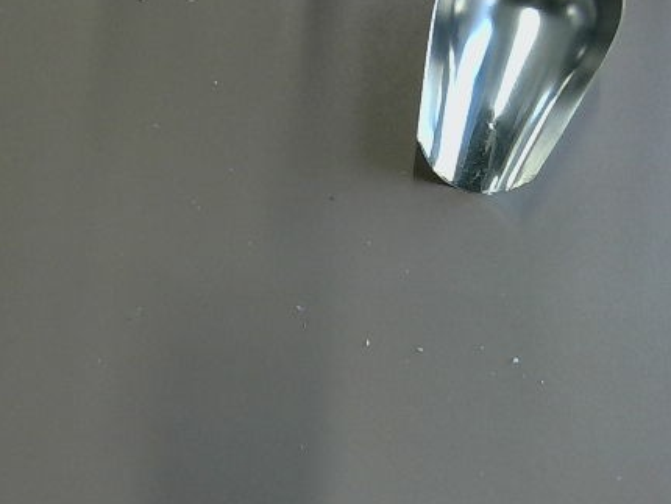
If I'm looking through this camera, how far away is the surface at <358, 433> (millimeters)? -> 396 mm
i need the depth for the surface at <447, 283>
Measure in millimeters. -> 405 mm
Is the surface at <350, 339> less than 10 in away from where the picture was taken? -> no
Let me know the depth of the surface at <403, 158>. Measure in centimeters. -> 41.6 cm
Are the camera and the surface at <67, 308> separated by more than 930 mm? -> no
